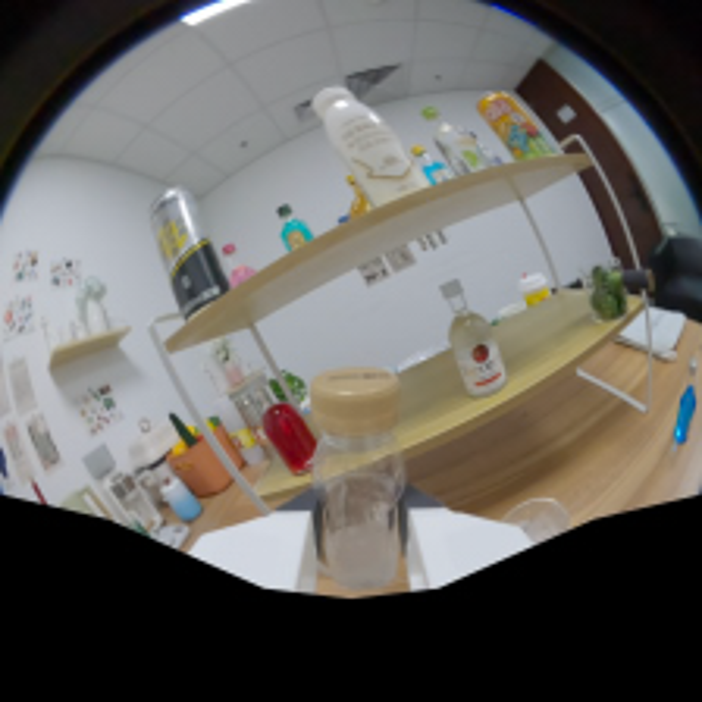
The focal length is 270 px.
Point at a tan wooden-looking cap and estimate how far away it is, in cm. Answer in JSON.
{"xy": [346, 399], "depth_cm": 8.6}
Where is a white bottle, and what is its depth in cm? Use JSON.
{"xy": [377, 161], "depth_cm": 16.7}
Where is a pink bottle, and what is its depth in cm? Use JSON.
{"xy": [236, 274], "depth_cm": 31.8}
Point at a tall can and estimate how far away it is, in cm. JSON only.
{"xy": [192, 267], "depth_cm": 20.1}
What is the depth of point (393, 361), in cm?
208.4
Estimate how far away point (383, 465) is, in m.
0.096
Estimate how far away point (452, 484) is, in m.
0.333
